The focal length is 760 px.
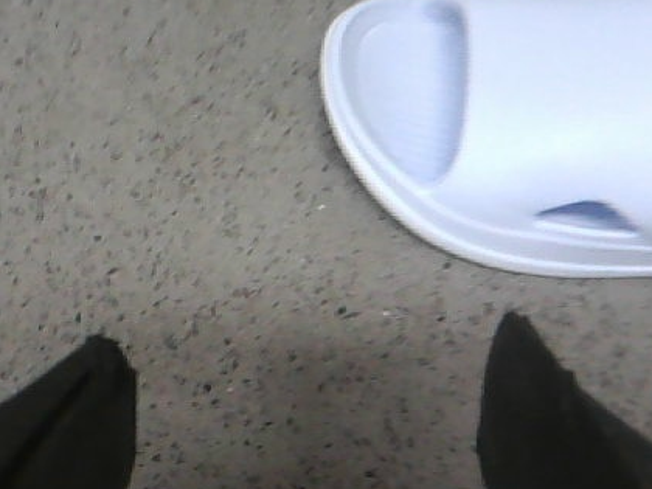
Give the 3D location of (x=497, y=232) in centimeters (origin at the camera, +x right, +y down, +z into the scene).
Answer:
(5.6, -0.4, 24.8)

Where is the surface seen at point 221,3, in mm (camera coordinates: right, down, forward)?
(-41, -95, 300)

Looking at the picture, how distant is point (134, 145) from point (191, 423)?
0.333 ft

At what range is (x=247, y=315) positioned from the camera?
25.2cm

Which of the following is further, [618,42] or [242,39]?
[242,39]

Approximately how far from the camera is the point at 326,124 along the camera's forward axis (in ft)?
0.929

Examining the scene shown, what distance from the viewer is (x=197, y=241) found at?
0.858ft

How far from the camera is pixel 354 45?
269mm

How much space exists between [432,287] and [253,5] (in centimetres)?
13.4

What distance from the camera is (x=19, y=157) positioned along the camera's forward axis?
0.269 m

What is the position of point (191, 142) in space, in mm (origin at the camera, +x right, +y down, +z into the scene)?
(-49, -37, 276)

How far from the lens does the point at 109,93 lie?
28.1 centimetres

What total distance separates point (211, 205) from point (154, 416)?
0.074m

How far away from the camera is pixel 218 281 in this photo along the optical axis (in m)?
0.256

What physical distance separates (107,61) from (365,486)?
179mm

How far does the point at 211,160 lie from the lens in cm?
27.4

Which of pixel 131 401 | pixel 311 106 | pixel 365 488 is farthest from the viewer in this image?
pixel 311 106

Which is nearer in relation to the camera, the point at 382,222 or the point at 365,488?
the point at 365,488

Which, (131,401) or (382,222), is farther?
(382,222)

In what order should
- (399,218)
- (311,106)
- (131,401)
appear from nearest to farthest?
1. (131,401)
2. (399,218)
3. (311,106)

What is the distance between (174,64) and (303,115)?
5.3 centimetres

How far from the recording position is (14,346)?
0.245 metres

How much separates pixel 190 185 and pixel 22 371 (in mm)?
82
